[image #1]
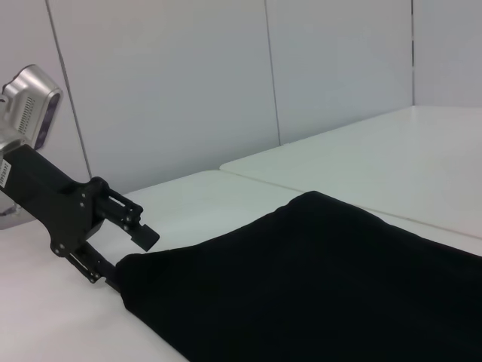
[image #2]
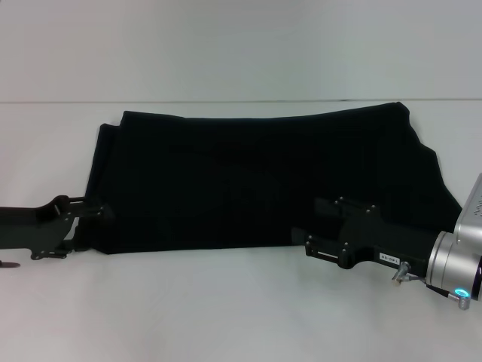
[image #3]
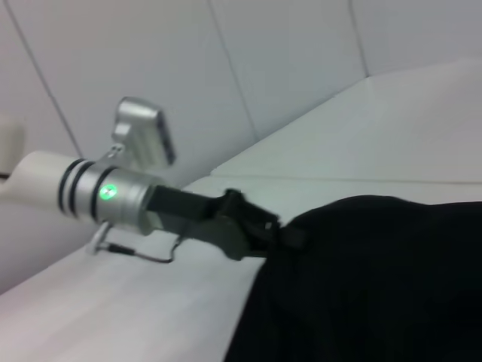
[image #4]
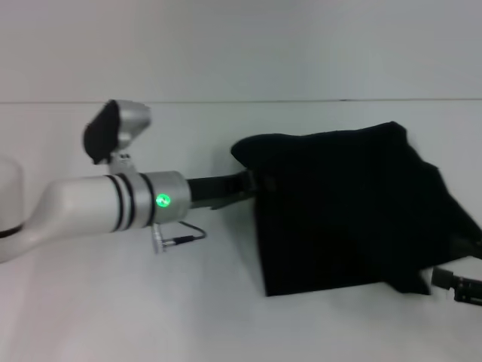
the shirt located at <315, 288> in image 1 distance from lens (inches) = 15.1
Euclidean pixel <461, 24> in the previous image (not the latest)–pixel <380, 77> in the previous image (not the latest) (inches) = 10.2
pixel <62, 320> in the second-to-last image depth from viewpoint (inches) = 23.5
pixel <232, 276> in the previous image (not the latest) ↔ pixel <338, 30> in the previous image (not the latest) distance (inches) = 35.5
